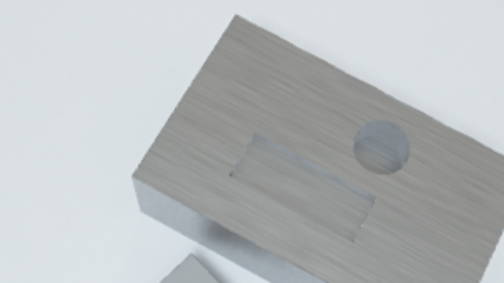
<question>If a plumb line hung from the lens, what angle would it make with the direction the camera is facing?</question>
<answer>19°</answer>
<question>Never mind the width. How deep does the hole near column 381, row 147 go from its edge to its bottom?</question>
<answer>2.1 centimeters</answer>
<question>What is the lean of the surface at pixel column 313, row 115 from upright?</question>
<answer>90°</answer>
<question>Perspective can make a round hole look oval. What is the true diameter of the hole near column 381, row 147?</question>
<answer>2.5 centimeters</answer>
